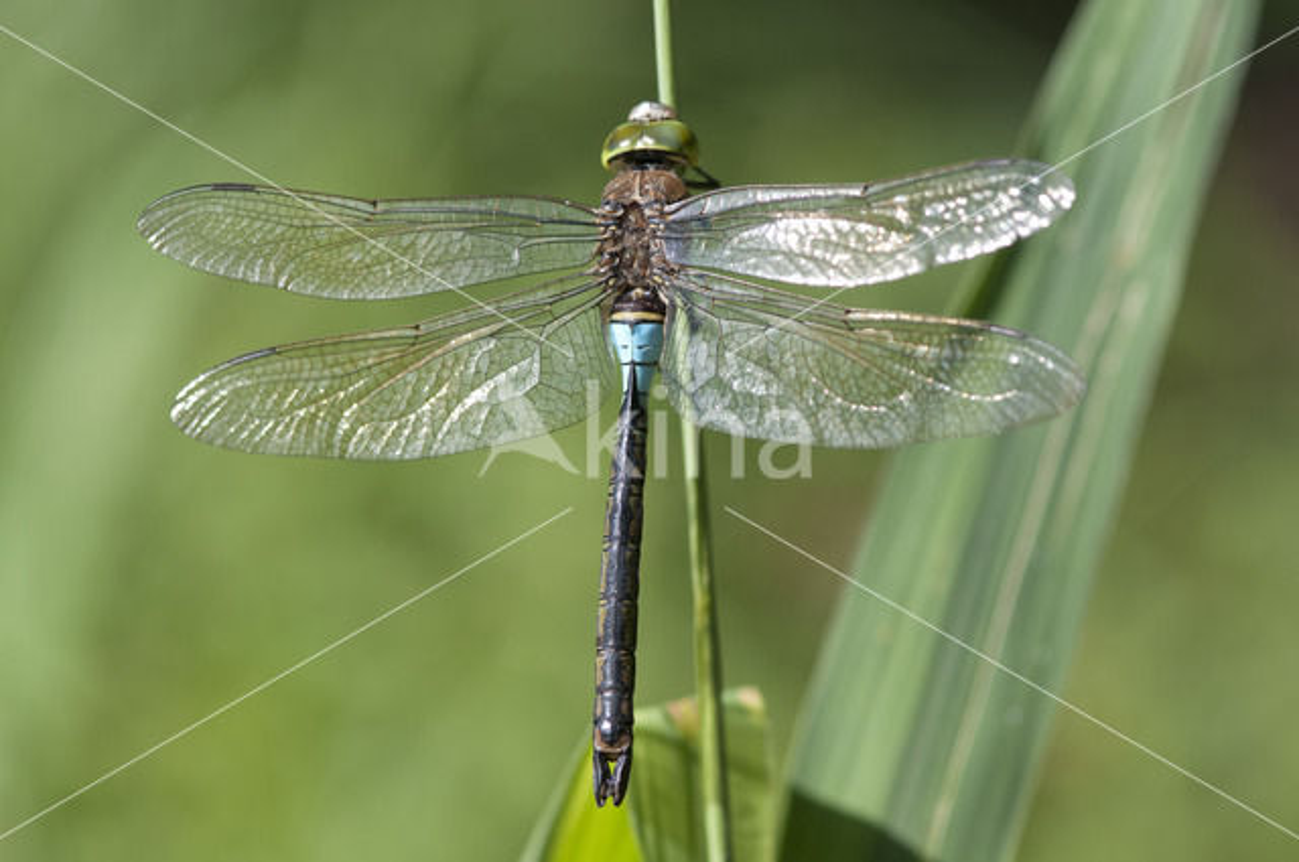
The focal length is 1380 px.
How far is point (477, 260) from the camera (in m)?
0.143
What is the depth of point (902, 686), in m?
0.127
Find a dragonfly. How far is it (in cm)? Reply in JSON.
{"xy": [626, 329], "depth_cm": 14.1}
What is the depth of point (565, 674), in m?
0.198
